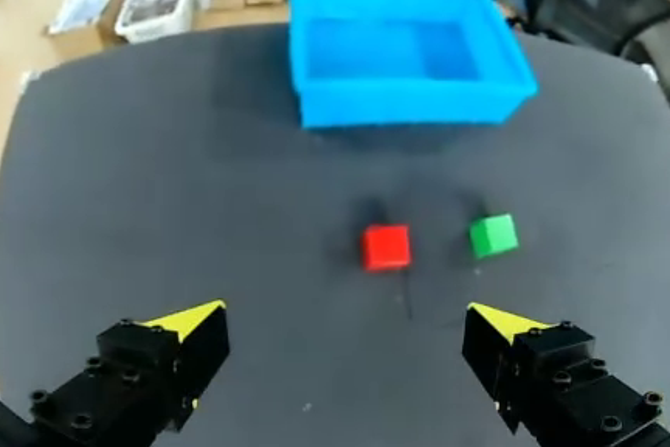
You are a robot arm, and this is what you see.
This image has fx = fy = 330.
**Question:** To slide the green cube seen at <492, 235> until it touches the red cube seen at <385, 242>, which way, right or left, must the green cube seen at <492, 235> be pushed as seen in the image?
**Answer:** left

**Question:** Does a push to the right in the image carry the green cube seen at <492, 235> toward or away from the red cube seen at <385, 242>?
**Answer:** away from

